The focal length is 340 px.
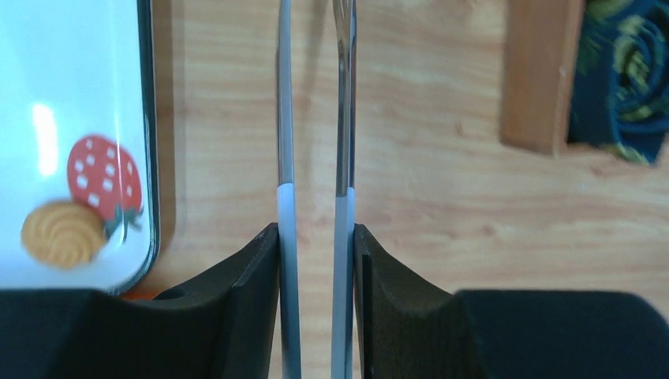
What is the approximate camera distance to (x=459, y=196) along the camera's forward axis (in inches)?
9.66

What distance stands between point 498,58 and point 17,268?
32.8 cm

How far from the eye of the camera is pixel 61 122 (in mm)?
187

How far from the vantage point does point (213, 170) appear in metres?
0.212

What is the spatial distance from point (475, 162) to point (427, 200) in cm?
4.3

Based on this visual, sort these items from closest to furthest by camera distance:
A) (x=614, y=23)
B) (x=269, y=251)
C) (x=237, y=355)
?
1. (x=237, y=355)
2. (x=269, y=251)
3. (x=614, y=23)

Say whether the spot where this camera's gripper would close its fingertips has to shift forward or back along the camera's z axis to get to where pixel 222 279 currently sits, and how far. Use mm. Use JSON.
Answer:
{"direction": "back", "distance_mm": 64}

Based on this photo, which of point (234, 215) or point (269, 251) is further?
point (234, 215)

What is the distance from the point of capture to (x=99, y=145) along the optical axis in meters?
0.192

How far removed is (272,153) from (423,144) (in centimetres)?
10.1

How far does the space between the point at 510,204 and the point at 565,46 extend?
117mm

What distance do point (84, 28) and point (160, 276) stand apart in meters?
0.151

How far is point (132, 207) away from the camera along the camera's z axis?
202mm

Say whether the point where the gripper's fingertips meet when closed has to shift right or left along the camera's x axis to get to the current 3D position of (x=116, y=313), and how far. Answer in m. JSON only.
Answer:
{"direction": "left", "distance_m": 0.019}

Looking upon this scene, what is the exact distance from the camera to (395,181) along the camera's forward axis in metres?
0.234

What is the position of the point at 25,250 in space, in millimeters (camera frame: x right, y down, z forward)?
(-182, 38, 200)

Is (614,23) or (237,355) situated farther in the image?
(614,23)

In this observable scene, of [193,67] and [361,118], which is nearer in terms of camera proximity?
[193,67]

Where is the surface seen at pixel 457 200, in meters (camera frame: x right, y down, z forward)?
(0.092, 0.010, 0.246)

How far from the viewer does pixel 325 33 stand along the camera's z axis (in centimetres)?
20.2

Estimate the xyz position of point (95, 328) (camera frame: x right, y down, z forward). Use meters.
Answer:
(-0.025, 0.015, 0.036)

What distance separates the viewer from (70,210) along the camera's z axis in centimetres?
19.5

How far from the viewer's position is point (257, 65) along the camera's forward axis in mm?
200

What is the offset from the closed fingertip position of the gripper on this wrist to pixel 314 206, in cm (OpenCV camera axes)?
(-0.6, -0.7, 8.0)

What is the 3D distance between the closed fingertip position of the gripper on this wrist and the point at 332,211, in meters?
0.083

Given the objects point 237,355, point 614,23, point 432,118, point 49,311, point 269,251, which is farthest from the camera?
point 432,118

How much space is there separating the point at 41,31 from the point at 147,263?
0.136m
